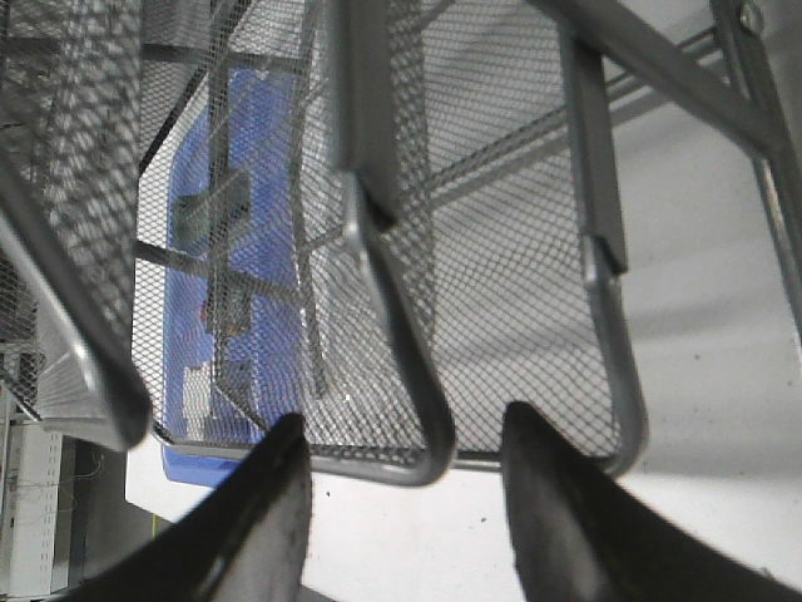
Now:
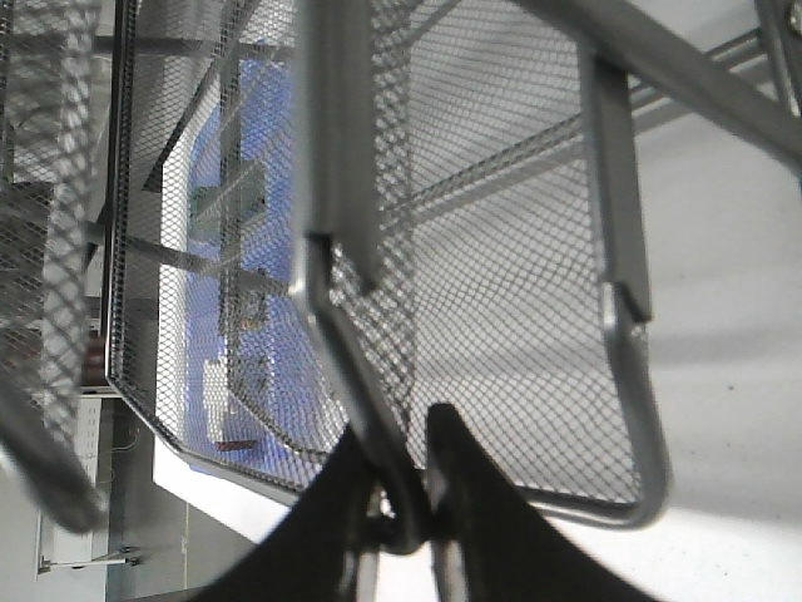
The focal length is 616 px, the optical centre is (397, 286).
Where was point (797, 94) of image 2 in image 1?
[747, 82]
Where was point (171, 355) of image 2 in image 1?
[157, 348]
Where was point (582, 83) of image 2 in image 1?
[563, 64]
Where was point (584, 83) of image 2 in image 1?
[566, 62]
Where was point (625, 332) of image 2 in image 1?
[605, 284]
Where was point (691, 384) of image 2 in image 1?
[661, 355]
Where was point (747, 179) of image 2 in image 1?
[707, 167]
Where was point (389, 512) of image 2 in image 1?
moved
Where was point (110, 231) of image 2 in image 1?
hidden
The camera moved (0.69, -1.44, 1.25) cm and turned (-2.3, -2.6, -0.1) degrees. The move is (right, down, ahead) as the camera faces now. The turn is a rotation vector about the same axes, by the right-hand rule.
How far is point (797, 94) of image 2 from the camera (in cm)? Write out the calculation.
Match in image 1: (747, 82)
Lens distortion: small
Without the rotation = (747, 82) rotated by (2.3, 2.6, 0.1) degrees = (791, 49)
Disparity in y = 49 - 94 = -45 px
Pixels from centre = 49 - 286 = -237 px
Depth = (focal length × move down - pixels from centre × move ahead) / disparity = (616 × (-1.44) - (-237) × 1.25) / (-45) = (-887.04 - (-296.25)) / (-45) = -590.79 / (-45) = 13.1 cm
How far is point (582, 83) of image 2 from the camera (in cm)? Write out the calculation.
Match in image 1: (563, 64)
Lens distortion: small
Without the rotation = (563, 64) rotated by (2.3, 2.6, 0.1) degrees = (597, 33)
Disparity in y = 33 - 83 = -50 px
Pixels from centre = 33 - 286 = -253 px
Depth = (focal length × move down - pixels from centre × move ahead) / disparity = (616 × (-1.44) - (-253) × 1.25) / (-50) = (-887.04 - (-316.25)) / (-50) = -570.79 / (-50) = 11.4 cm
